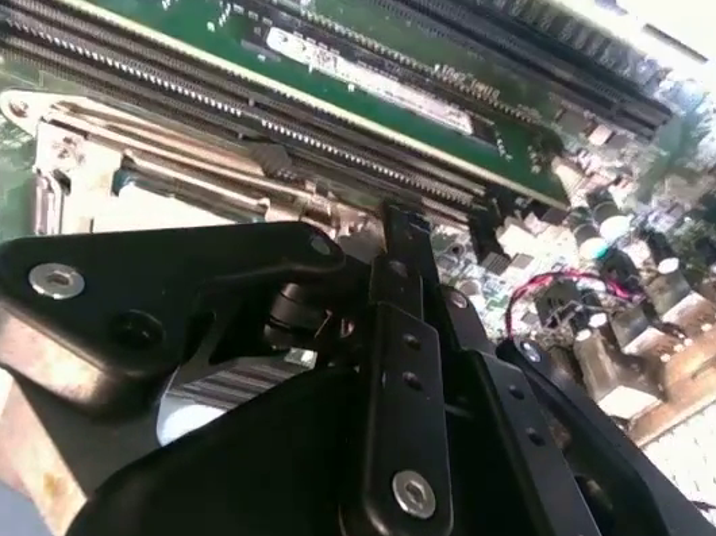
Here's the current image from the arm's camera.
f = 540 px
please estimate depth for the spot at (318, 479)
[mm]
It's 68 millimetres away.
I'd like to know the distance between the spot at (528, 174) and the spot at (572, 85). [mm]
roughly 25 millimetres
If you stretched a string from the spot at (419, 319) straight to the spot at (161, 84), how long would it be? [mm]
Close to 85 millimetres.
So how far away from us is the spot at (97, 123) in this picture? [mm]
Approximately 138 millimetres.
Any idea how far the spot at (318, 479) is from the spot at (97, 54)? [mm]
That's roughly 110 millimetres.
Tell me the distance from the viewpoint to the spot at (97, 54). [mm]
Maybe 124 millimetres.
